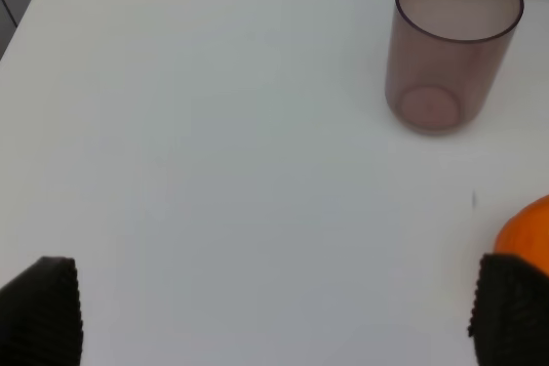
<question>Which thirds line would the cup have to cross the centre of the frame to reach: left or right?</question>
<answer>left</answer>
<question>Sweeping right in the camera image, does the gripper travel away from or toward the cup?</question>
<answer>toward</answer>
